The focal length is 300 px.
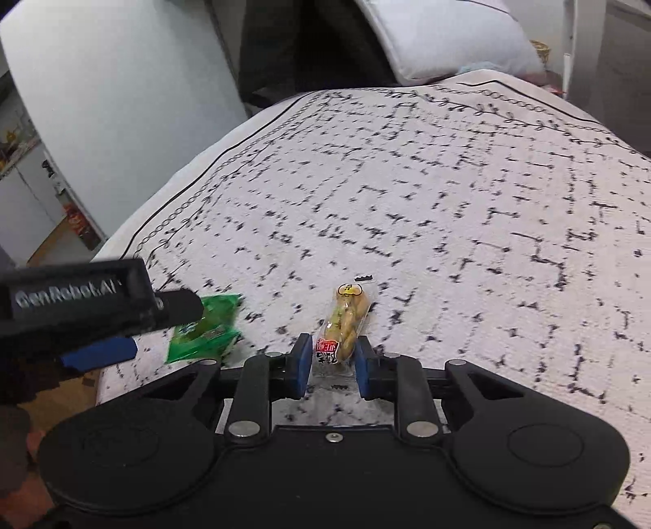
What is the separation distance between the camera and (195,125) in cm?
117.8

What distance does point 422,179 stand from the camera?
0.792ft

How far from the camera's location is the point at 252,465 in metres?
0.046

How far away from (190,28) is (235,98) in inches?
17.77

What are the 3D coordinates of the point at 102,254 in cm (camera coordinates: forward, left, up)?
(32.0, 30.8, 1.8)

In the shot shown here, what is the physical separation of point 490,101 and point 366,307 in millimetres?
296

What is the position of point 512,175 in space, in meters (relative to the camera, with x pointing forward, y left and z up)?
(0.218, -0.152, 0.079)

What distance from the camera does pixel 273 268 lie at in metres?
0.223

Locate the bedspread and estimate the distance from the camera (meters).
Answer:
[447, 203], 0.218 meters

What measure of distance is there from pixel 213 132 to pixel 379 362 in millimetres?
1474

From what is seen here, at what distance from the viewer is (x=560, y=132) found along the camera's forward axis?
0.234 m

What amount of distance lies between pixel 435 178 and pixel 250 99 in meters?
0.428

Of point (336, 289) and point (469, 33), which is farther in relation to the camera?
point (469, 33)

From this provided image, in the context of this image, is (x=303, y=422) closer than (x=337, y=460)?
No

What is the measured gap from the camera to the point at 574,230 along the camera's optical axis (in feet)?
0.542

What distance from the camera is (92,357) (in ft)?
0.397

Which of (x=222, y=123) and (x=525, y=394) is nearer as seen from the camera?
(x=525, y=394)

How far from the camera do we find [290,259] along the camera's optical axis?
22.2cm

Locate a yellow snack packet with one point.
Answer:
[345,322]
